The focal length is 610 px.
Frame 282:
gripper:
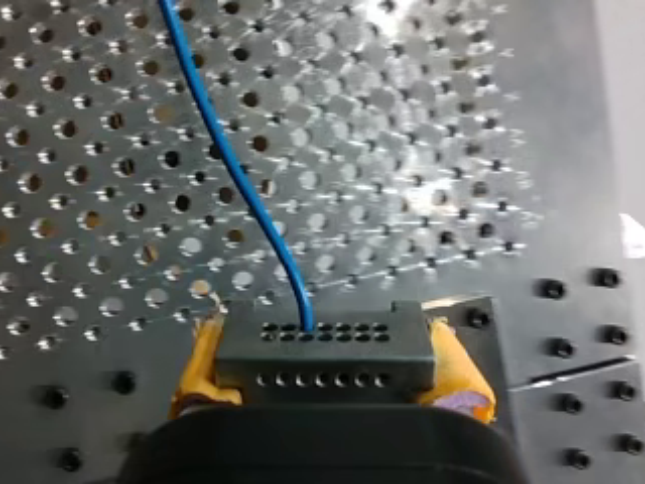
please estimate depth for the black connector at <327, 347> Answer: About 111 mm
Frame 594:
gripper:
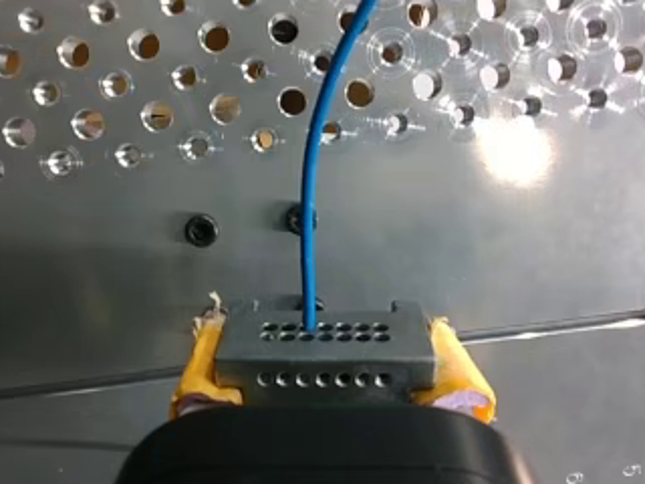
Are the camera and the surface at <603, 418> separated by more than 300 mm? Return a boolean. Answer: False
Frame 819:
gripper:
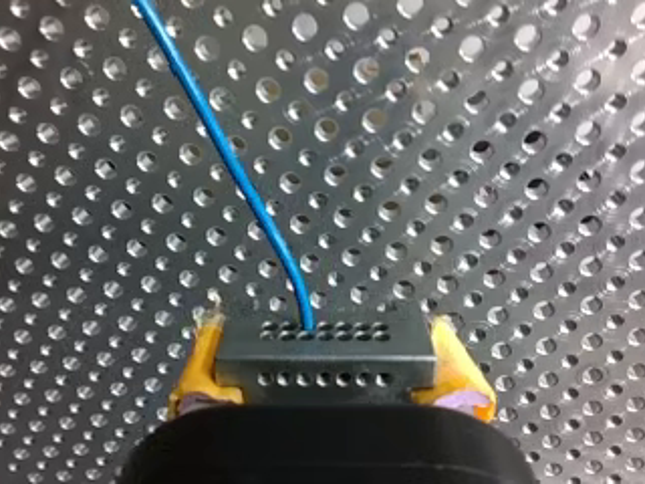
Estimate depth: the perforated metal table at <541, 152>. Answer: About 246 mm
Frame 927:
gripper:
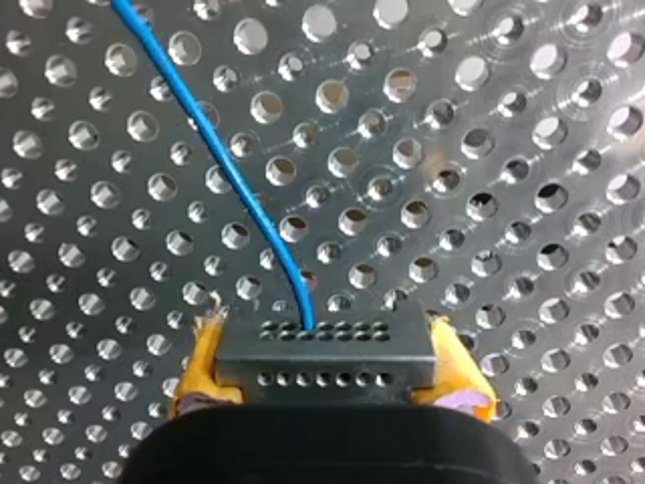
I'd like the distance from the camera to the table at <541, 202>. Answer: About 187 mm
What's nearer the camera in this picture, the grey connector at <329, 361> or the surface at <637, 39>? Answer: The grey connector at <329, 361>
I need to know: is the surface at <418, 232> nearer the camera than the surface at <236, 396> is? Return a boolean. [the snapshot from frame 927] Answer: False
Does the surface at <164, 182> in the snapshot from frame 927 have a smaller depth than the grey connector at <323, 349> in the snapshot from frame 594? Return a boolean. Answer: False
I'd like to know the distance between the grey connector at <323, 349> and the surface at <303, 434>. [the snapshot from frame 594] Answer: About 36 mm
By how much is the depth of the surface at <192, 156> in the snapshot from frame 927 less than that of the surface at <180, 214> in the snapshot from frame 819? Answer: 83 mm
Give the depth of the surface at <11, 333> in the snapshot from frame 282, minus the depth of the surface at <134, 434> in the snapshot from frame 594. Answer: 70 mm
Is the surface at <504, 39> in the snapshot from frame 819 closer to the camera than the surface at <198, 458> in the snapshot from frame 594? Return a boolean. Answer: False
